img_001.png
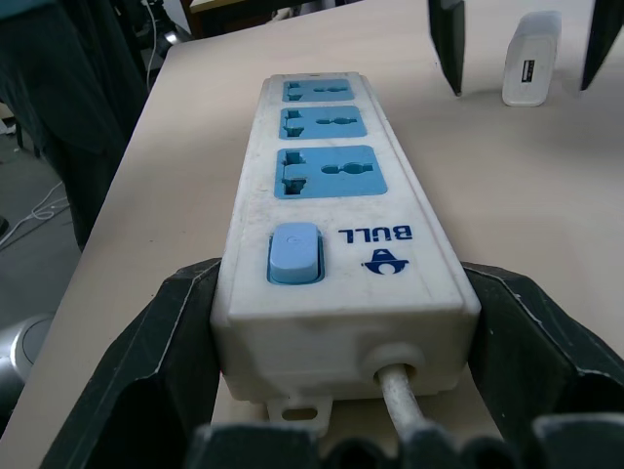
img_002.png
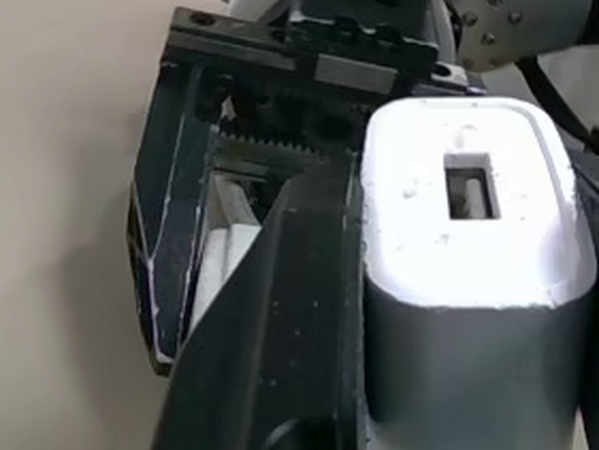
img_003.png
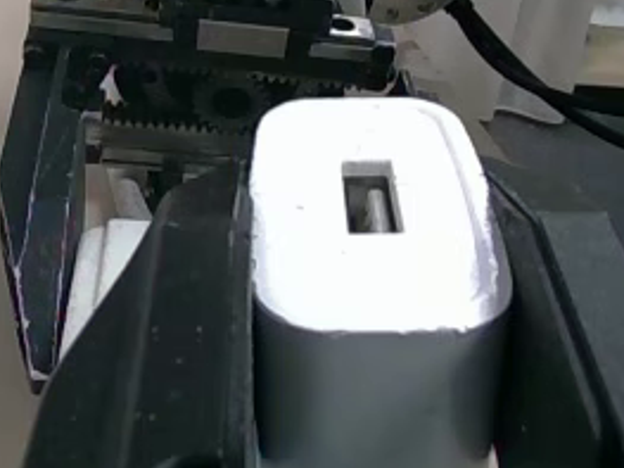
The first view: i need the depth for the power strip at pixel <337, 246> ~3 inches
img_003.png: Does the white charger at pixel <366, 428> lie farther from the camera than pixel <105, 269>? Nope
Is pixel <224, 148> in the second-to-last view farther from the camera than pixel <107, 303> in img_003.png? Yep
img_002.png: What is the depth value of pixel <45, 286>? ~8 inches
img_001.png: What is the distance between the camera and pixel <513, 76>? ~8 inches
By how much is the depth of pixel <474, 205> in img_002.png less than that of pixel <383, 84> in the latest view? 5 inches
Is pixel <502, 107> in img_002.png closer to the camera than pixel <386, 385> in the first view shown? Nope
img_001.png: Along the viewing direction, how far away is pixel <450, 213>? ~6 inches
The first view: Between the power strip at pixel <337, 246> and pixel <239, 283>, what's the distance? ~1 inch
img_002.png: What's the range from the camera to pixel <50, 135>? ~9 inches
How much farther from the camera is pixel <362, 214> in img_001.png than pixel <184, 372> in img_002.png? 1 inch
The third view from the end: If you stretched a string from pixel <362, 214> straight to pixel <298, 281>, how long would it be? ~1 inch
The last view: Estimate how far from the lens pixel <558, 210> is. ~3 inches
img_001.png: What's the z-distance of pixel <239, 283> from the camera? ~3 inches
